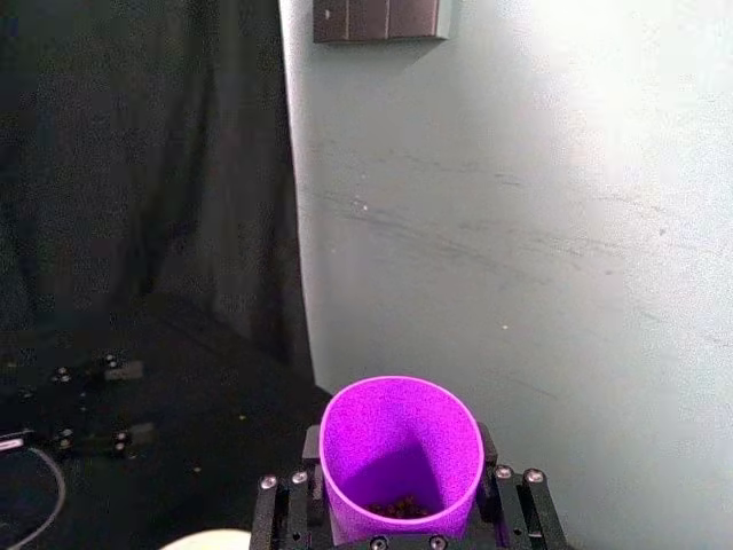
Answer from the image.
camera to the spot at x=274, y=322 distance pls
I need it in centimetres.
I'd say 100.0 centimetres.
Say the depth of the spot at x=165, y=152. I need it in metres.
Around 0.829 metres.
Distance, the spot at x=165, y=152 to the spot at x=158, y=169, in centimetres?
It's about 3.2 centimetres.
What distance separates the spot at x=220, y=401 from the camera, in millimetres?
It's 604 millimetres away.
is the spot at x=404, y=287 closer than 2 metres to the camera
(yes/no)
Yes
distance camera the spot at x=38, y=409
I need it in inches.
It's 15.5 inches away.
